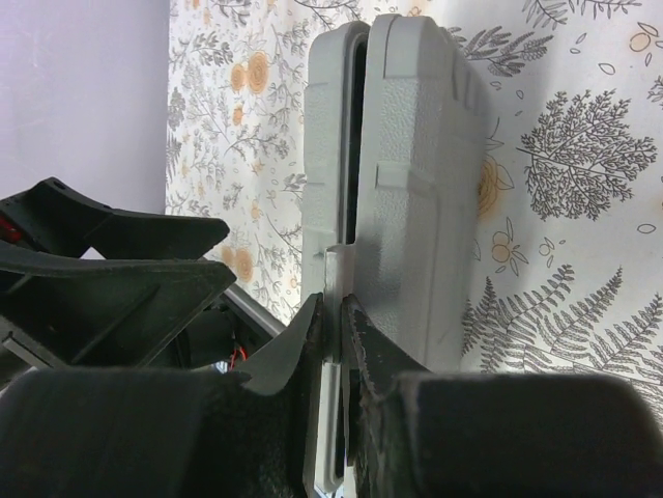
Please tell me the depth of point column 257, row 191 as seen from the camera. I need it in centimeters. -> 42.1 centimeters.
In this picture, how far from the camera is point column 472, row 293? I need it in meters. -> 0.245 meters.
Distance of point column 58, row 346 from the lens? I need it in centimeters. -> 17.6 centimeters.
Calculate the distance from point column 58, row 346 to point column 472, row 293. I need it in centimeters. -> 21.7 centimeters.
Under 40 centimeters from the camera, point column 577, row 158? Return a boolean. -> True
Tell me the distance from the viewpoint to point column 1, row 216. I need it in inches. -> 8.6 inches.
